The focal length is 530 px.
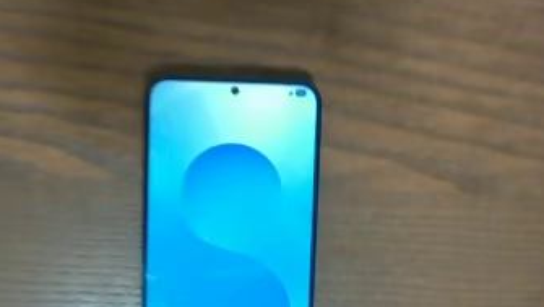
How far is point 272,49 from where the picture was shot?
0.778 feet

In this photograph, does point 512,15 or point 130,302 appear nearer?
point 130,302

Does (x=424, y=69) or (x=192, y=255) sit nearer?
(x=192, y=255)

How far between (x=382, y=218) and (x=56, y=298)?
0.151 m

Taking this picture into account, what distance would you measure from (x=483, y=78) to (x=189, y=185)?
0.145 metres

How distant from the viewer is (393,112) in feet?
0.811

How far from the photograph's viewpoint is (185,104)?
0.726 ft

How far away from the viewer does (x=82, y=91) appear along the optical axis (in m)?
0.222

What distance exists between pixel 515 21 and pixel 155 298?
0.207m

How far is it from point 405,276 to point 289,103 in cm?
9.8

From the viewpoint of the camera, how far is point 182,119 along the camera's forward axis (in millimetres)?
221

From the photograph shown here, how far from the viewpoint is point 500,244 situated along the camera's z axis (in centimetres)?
25.7

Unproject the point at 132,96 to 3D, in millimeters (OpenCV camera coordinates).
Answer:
(-60, -24, 226)

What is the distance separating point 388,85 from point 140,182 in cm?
12.0

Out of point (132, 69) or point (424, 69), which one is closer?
point (132, 69)

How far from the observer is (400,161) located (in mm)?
248

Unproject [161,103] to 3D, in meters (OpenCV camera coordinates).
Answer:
(-0.046, -0.021, 0.219)

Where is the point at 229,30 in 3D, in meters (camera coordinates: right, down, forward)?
(-0.019, -0.053, 0.234)

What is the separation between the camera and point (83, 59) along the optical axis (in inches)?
8.76

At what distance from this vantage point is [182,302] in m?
0.221

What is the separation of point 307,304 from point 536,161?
13.0 centimetres
